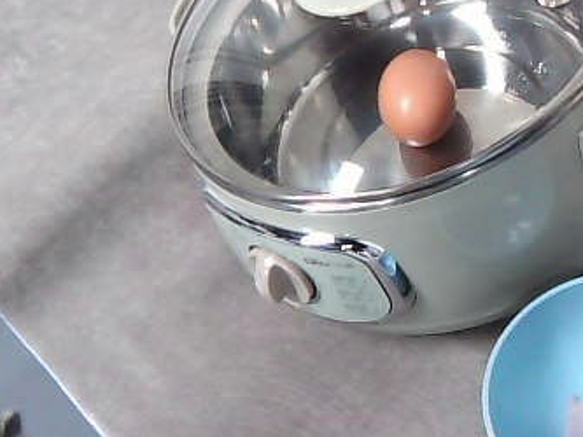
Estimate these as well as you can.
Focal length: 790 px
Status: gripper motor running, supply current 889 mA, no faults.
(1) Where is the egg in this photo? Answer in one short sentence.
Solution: The egg is in the pale green electric pot.
(2) wrist view, fingers at the brown egg at column 415, row 98, up or down? Answer in a sentence.
Solution: Nudge it up.
(3) How much further along its pointing direction must the tool tip go to reach the level of the steamer at column 433, row 240? (Unit: centimeters) Tell me briefly.
Solution: 21.3 cm or so.
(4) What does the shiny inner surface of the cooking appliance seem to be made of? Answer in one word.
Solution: Metal
(5) pointing line of jaws within 4 cm of the steamer at column 433, row 240
Write 1 for yes and 0 for no.
Solution: 0
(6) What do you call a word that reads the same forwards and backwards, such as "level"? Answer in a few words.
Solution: A palindrome
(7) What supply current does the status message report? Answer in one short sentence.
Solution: The reported supply current is 889 mA.
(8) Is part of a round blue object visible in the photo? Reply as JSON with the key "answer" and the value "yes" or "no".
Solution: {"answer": "yes"}
